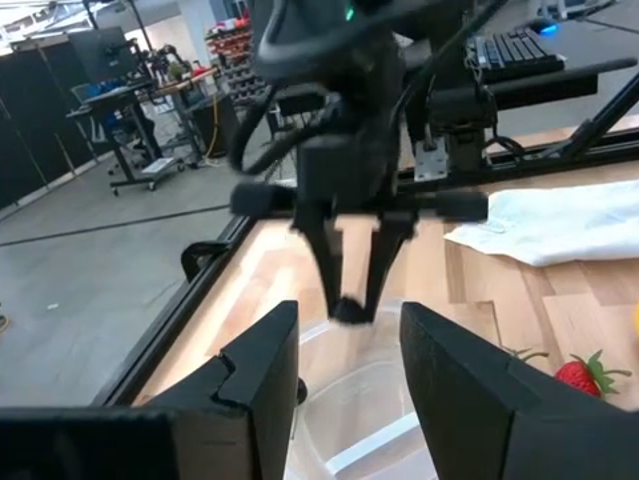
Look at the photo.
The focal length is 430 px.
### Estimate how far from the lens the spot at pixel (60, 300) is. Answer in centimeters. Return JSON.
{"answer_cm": 245.9}

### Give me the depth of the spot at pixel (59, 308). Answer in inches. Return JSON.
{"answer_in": 93.7}

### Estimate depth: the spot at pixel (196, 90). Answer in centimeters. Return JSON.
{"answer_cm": 402.8}

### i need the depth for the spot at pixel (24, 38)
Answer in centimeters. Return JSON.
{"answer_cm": 422.1}

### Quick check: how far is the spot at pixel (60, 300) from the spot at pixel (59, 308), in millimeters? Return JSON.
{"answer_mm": 95}

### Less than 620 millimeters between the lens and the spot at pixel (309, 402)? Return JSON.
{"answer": true}

